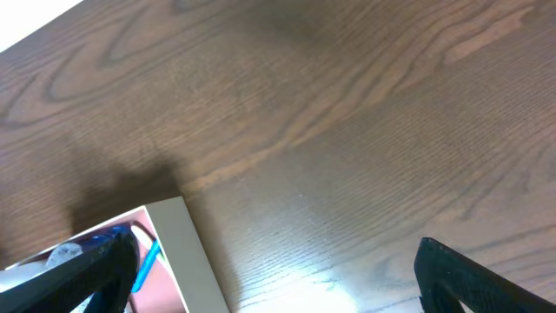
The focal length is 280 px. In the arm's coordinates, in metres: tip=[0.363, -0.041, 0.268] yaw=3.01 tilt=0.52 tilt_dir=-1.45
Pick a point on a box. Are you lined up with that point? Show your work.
Box: at (180, 289)
Where the gripper would land: (306, 197)
Gap right in the picture: about -0.133 m
Gap up in the picture: about -0.096 m
Picture right, in the arm's axes = (cos(yaw), sin(yaw)) = (cos(3.01), sin(3.01)) = (-0.991, 0.131)
Picture up, in the arm's axes = (-sin(yaw), cos(yaw)) = (-0.131, -0.991)
Move = gap right * picture right + gap up * picture up = -0.133 * (-0.991, 0.131) + (-0.096) * (-0.131, -0.991) = (0.144, 0.078) m
New position = tip + move = (0.363, -0.041) + (0.144, 0.078) = (0.507, 0.037) m
Length of the move = sqrt(0.144^2 + 0.078^2) = 0.164 m
Lined up (within 0.02 m)? 0.164 >= 0.02, so no
